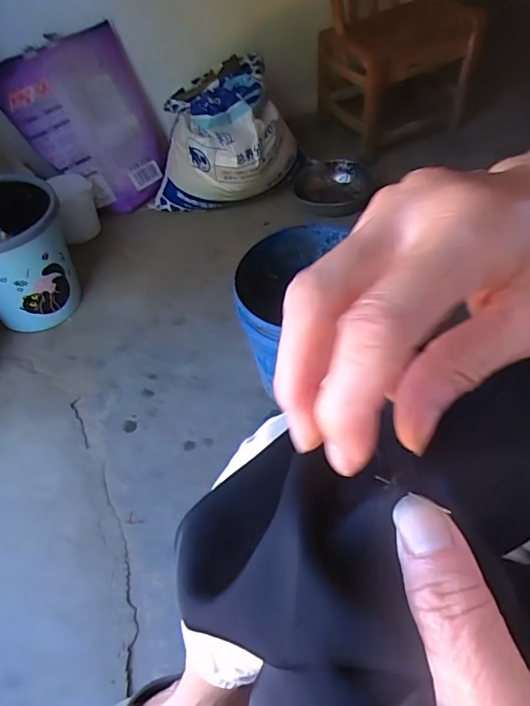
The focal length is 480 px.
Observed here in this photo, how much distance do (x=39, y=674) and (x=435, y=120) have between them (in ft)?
5.391

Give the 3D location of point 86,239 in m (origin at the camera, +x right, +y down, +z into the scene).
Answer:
(-0.483, -0.306, 1.268)

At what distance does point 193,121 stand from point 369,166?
1.726ft

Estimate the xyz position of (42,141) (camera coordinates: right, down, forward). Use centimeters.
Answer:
(-57.3, -54.5, 119.8)

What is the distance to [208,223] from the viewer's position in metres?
1.287

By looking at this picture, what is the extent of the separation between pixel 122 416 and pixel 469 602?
870mm

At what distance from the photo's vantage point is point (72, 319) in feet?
3.663

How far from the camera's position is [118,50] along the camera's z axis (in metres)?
1.076

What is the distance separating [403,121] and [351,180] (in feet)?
0.805

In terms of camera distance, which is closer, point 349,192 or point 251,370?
point 251,370

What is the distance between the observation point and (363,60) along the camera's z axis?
120.8 centimetres

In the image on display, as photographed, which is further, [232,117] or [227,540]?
[232,117]

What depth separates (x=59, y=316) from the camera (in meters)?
1.090

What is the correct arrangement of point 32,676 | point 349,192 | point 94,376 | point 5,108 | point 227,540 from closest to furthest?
point 227,540, point 32,676, point 94,376, point 5,108, point 349,192

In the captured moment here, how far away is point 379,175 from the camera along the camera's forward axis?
4.660ft

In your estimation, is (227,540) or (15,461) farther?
(15,461)

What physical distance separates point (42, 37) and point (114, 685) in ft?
4.121

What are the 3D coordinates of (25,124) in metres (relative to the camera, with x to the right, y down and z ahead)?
(-0.598, -0.571, 1.160)

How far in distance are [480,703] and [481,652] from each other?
1.1 cm

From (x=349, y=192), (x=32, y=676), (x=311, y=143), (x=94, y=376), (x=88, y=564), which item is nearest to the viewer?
(x=32, y=676)

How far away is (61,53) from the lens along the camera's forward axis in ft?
3.527

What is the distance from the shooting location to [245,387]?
3.136 feet

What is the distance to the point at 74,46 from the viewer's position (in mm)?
1056
